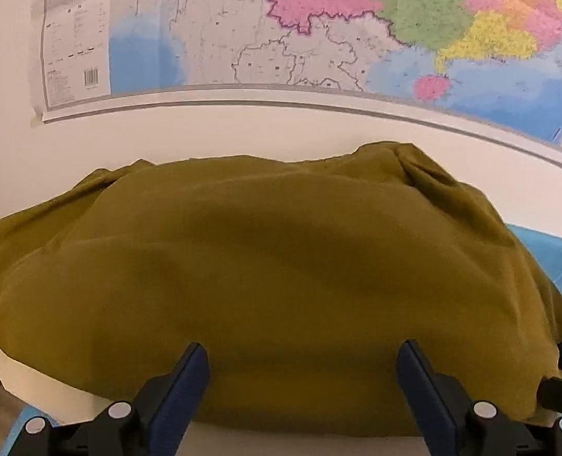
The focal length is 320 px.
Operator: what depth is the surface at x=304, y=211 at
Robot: 17.3cm
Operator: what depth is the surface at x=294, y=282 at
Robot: 14.5cm
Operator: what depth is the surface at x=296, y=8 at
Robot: 25.6cm
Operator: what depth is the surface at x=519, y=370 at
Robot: 10.3cm
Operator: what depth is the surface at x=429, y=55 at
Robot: 25.2cm
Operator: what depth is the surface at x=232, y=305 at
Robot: 13.9cm
